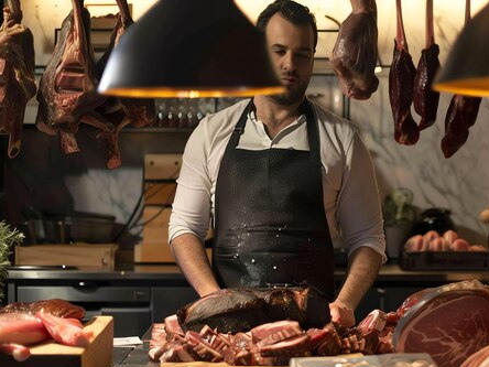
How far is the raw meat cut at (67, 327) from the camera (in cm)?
261.5
